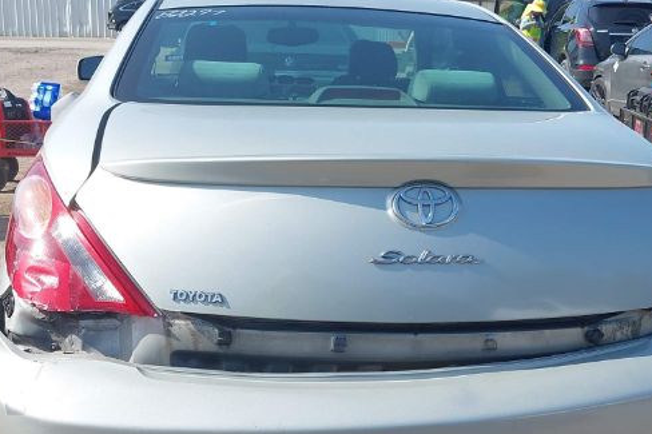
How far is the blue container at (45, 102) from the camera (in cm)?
791.4
